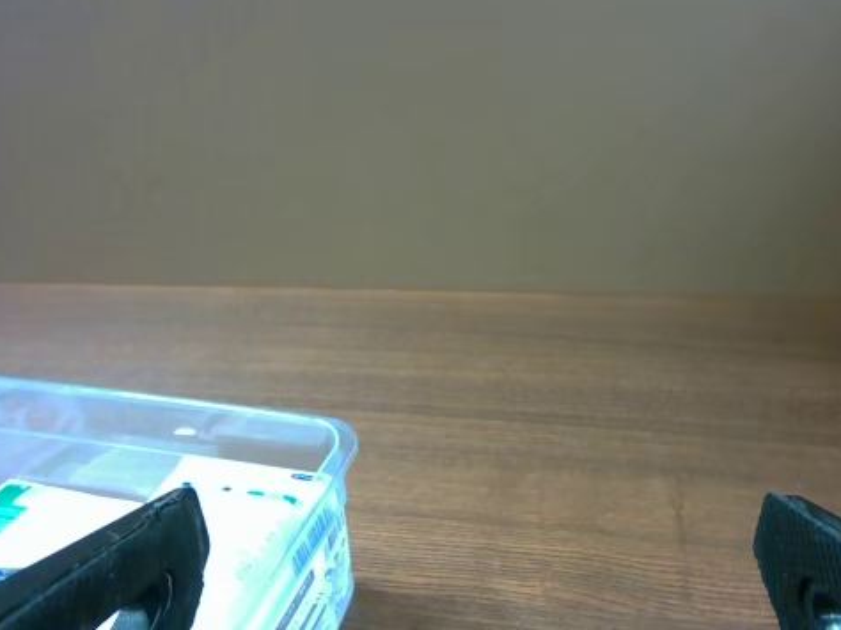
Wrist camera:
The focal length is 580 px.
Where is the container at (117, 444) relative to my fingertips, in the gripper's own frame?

left 7.9 in, down 4.7 in, forward 6.8 in

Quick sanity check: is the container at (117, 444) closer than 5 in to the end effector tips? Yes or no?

no

